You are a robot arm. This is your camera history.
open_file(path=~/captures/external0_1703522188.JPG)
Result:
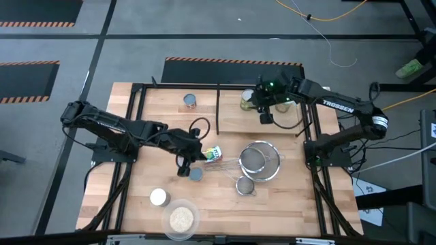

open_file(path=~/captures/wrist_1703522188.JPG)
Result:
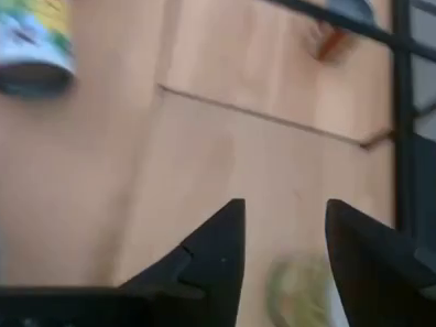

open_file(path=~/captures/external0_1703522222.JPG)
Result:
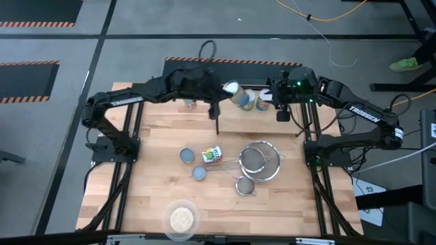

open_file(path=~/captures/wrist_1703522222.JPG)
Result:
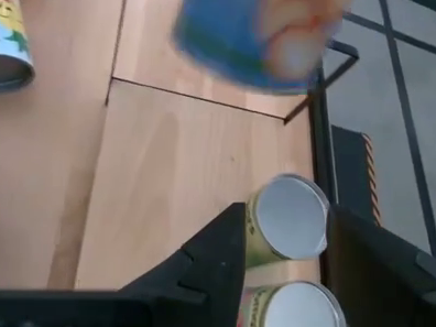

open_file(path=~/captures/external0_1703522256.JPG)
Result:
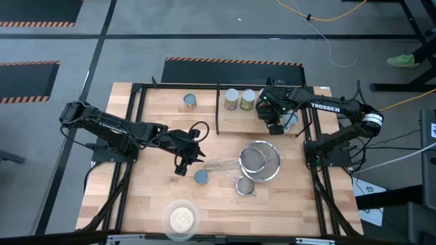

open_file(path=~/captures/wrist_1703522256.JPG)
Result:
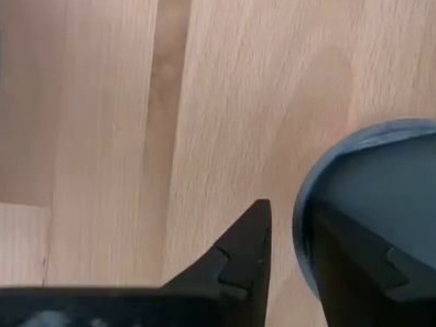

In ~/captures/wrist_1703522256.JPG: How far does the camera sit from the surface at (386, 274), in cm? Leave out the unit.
6.0
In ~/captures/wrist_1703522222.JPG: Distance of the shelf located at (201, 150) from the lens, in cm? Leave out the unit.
37.3
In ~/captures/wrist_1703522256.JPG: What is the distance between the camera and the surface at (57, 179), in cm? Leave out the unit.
19.6
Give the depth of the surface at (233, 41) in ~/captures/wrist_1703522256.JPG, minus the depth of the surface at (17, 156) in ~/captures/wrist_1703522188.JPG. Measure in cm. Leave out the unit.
-16.8
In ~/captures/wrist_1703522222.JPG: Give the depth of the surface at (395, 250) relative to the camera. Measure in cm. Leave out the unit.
6.9
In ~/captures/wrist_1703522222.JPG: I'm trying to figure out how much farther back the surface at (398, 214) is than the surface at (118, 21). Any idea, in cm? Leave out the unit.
111.9
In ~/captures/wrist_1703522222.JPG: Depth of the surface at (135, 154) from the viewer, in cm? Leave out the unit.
34.9
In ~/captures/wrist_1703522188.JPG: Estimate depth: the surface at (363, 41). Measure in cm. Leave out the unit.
43.7
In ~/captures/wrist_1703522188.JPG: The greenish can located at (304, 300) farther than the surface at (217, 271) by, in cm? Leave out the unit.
15.3
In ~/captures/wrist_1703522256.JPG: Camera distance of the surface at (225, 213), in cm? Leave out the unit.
14.9
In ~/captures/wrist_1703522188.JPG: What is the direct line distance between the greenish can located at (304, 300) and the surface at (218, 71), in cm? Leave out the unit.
24.8
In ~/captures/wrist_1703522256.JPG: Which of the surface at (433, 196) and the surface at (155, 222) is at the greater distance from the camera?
surface at (155, 222)
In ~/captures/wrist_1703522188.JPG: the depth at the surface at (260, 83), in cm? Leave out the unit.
38.4
